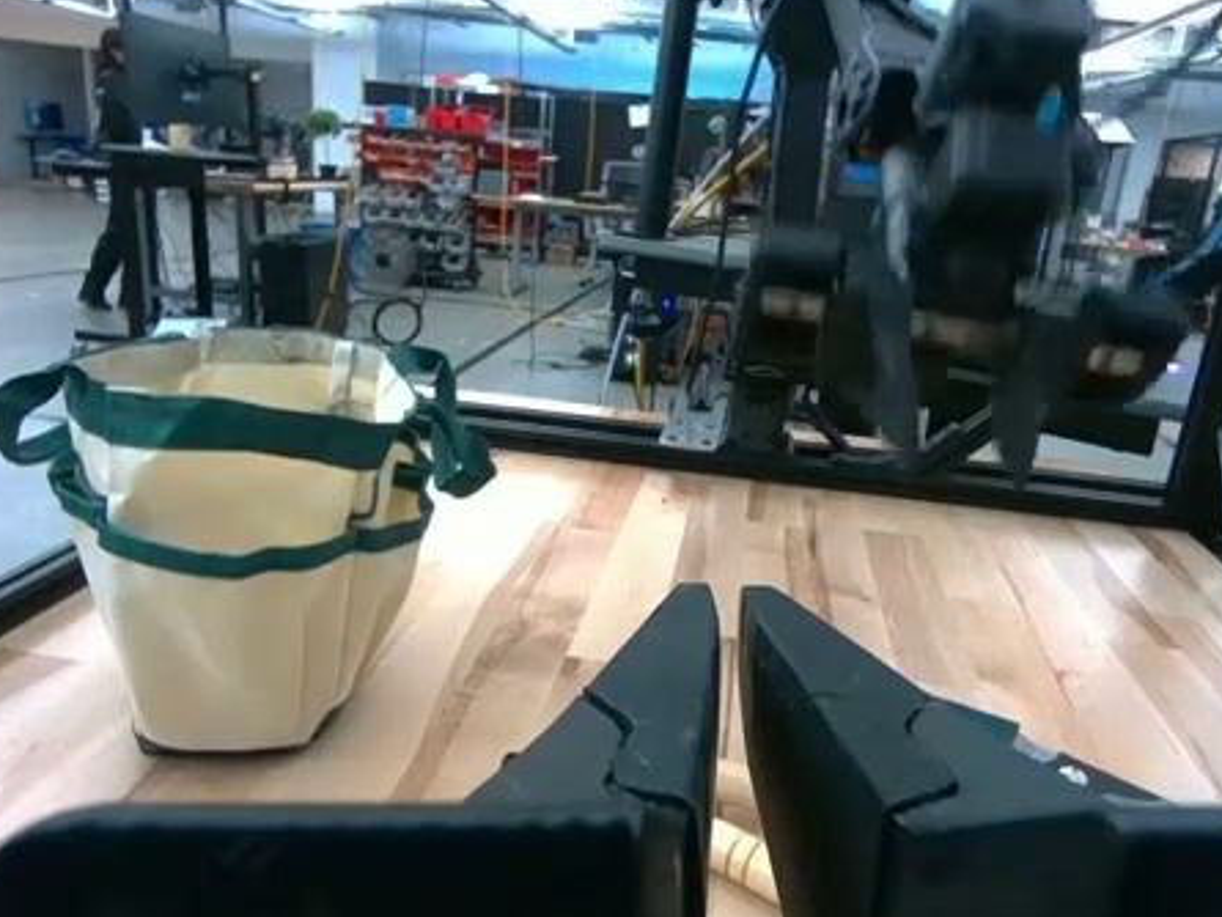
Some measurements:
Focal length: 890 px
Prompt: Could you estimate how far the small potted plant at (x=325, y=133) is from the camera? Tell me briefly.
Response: The distance from the camera to the small potted plant at (x=325, y=133) is 13.8 ft.

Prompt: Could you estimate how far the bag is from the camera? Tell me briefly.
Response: The distance from the camera to the bag is 1.1 ft.

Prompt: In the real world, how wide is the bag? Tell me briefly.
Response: The bag has a width of 0.5 ft.

